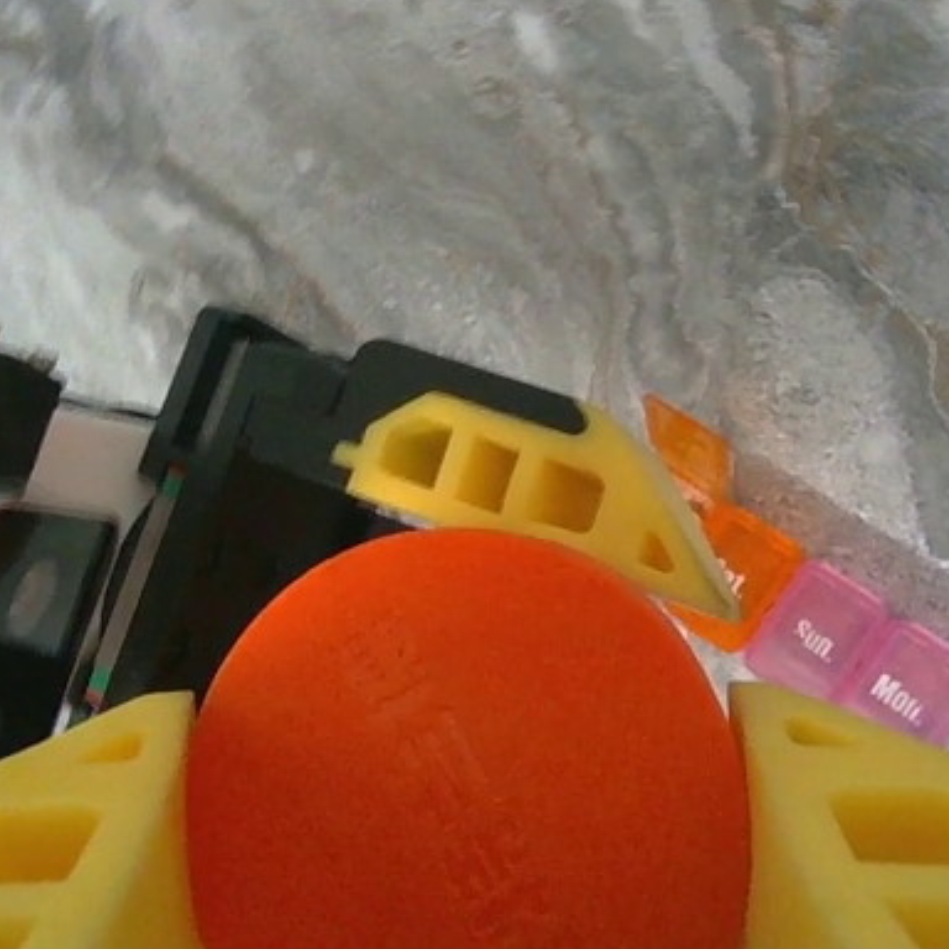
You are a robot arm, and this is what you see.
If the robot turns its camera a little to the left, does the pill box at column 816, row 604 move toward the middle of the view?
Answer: no
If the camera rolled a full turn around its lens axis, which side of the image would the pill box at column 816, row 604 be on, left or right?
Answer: right
